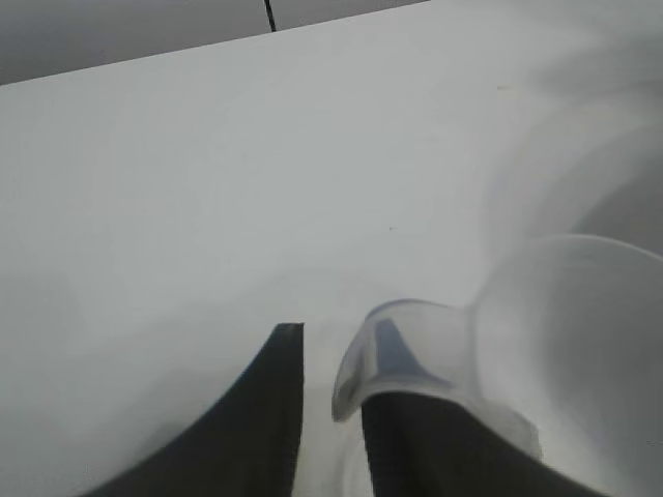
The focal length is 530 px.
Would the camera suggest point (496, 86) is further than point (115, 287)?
Yes

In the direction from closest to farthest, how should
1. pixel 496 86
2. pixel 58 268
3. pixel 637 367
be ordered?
1. pixel 637 367
2. pixel 58 268
3. pixel 496 86

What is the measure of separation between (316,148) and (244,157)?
37 millimetres

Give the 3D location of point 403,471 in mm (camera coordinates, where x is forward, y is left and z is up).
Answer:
(69, -8, -30)

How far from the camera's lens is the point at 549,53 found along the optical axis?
1.010ft

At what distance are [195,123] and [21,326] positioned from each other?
136 mm

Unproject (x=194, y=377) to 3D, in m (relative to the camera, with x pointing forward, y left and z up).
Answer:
(0.199, 0.053, -0.054)

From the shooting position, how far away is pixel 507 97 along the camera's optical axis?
28.6 centimetres

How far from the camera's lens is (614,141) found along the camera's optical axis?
25.9cm

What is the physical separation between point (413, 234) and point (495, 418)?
0.273ft

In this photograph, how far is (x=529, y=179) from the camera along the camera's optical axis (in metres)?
0.248

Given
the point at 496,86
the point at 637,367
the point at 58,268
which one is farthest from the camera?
the point at 496,86

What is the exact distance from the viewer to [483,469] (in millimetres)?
66

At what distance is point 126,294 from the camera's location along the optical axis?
22.6 centimetres

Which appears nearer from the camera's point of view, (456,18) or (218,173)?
(218,173)

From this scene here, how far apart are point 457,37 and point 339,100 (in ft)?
0.293

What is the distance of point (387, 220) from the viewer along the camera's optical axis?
0.239m

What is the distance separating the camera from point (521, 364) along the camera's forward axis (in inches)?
7.53

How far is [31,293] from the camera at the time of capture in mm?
231

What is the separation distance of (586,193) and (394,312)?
0.346 feet

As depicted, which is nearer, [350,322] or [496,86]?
[350,322]

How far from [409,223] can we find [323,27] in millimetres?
183

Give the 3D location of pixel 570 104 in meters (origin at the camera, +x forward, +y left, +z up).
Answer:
(0.278, -0.118, 0.066)
